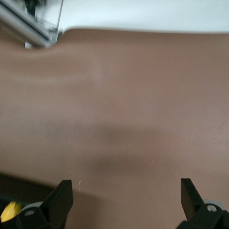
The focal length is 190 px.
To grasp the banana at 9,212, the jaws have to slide left.
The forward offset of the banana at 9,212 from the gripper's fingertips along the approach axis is 166 mm.
